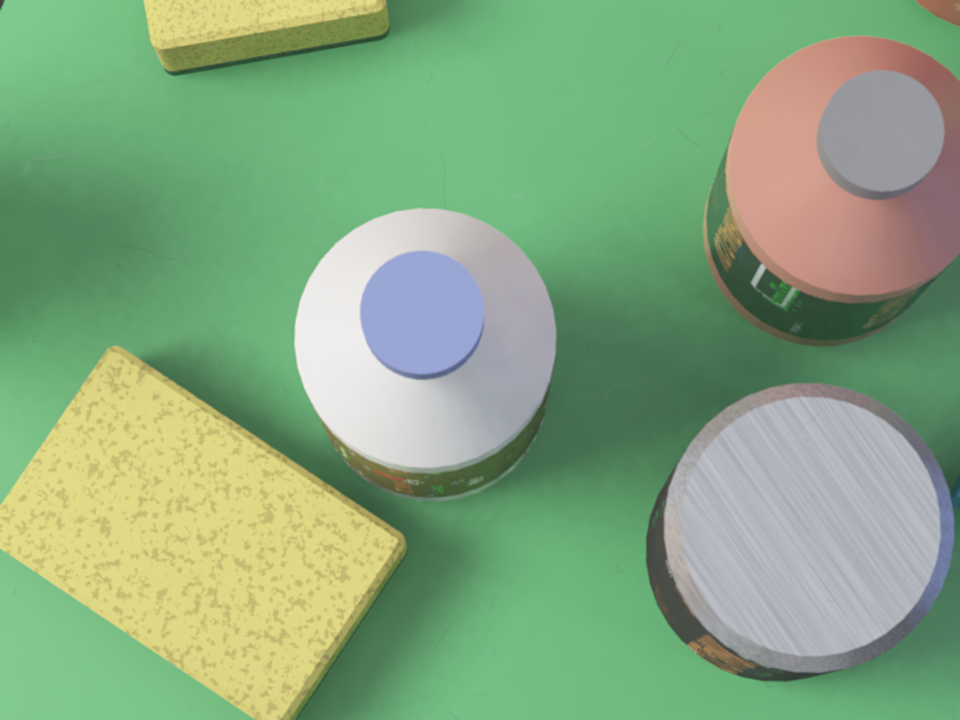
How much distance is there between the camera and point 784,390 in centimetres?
85.6

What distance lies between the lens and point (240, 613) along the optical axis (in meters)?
0.92

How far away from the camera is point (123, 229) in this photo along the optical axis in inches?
38.19

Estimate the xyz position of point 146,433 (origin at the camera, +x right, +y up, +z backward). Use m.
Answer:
(-0.093, -0.020, -0.929)

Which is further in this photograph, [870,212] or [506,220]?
[506,220]

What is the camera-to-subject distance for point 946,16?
966 mm

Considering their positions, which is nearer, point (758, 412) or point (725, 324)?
point (758, 412)

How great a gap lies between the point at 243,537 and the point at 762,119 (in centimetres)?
19.0

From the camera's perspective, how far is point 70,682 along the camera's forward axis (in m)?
0.95

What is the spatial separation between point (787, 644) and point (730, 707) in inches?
4.38

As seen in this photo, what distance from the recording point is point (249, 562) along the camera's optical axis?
0.93m

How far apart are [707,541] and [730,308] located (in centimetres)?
13.4

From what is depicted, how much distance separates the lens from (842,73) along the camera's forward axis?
84.6cm

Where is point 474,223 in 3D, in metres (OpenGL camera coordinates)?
(-0.001, 0.035, -0.854)

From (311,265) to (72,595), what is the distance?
0.395ft

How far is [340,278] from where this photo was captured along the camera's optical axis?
0.84 meters

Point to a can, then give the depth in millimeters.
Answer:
(800,534), 849 millimeters
